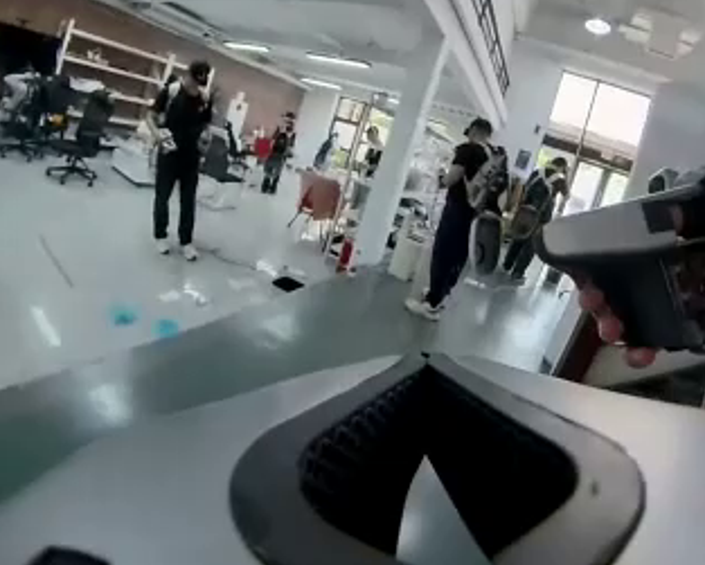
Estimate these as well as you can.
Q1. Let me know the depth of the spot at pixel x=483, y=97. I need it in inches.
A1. Close to 172 in.

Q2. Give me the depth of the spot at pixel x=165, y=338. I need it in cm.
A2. 167 cm or so.

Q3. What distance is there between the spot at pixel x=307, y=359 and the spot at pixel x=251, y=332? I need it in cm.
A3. Approximately 35 cm.

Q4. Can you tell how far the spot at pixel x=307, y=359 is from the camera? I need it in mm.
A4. 1882 mm or so.

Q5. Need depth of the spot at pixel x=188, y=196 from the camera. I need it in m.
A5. The depth is 2.98 m.

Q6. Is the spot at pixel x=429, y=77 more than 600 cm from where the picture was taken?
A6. No

